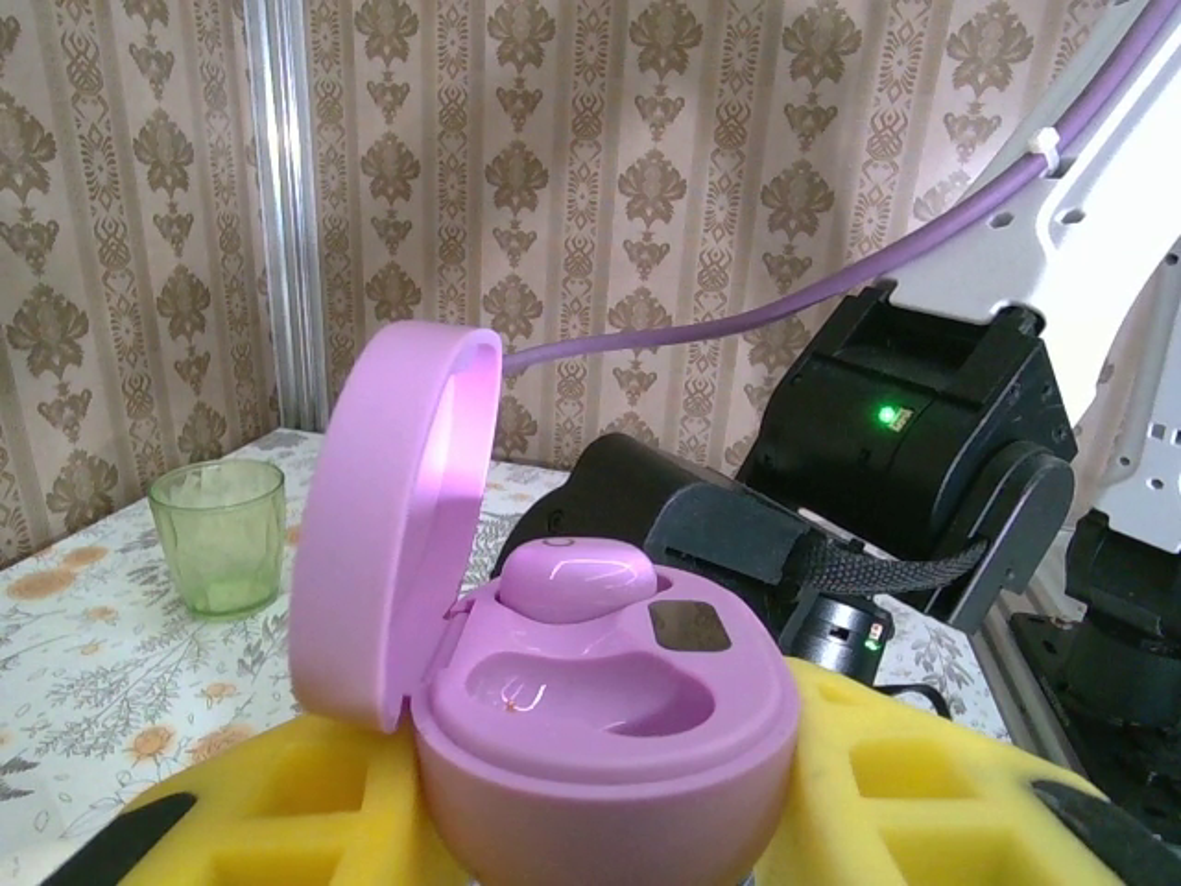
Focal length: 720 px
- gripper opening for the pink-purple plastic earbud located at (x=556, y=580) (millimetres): 11
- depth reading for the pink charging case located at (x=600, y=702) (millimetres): 74
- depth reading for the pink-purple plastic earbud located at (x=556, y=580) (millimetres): 86
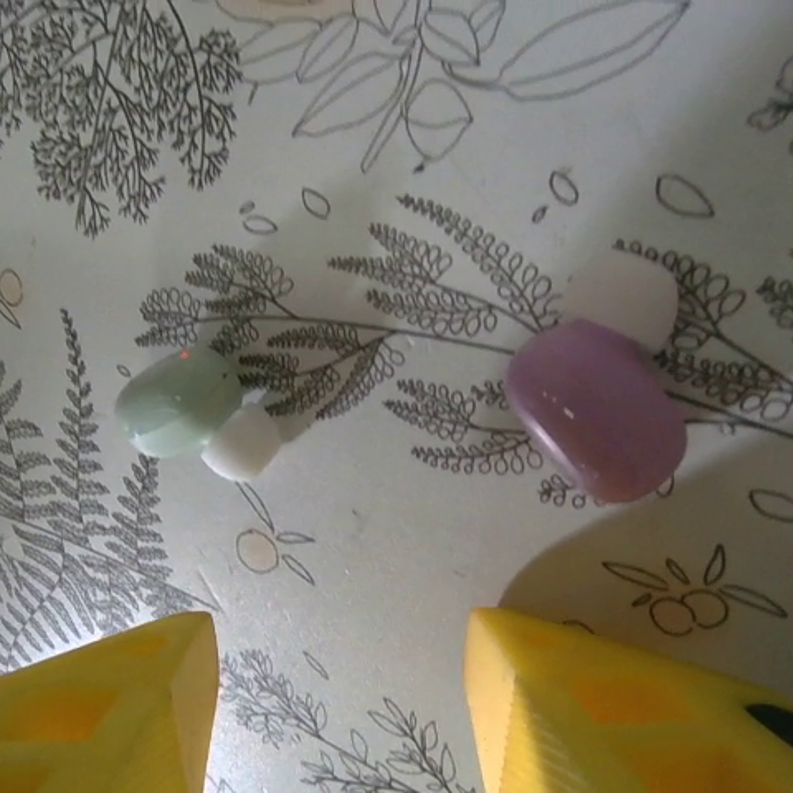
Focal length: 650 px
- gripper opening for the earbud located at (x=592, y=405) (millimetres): 17
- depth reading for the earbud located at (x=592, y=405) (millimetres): 68
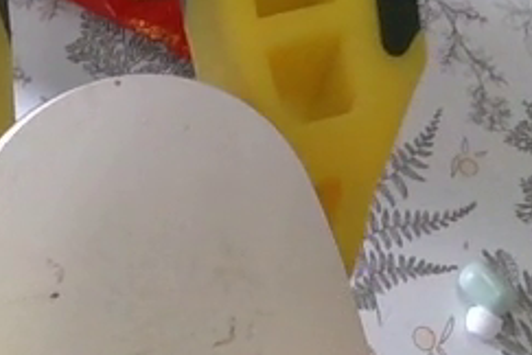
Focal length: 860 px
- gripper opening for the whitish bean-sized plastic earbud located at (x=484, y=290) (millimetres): 19
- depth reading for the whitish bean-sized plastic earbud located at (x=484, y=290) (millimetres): 304
